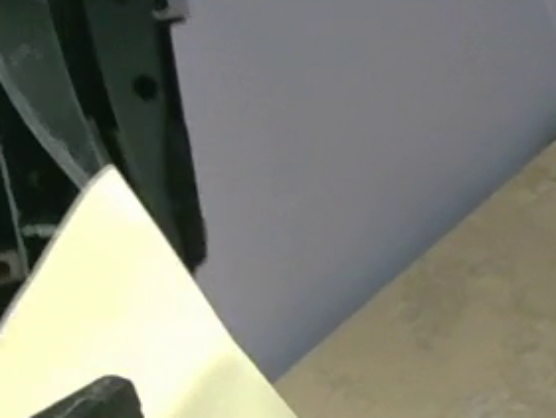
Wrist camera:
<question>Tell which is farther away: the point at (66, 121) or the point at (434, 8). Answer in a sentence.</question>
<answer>The point at (434, 8) is more distant.</answer>
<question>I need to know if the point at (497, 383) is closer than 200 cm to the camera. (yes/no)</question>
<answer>Yes</answer>
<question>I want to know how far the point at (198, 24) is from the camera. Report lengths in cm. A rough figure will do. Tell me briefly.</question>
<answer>Approximately 79 cm.</answer>
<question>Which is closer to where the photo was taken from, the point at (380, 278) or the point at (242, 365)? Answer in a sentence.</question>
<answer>The point at (242, 365) is nearer.</answer>
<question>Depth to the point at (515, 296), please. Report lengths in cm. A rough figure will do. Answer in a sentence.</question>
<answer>It's about 78 cm away.</answer>
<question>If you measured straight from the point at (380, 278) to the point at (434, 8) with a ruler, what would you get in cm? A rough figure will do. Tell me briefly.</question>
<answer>29 cm</answer>
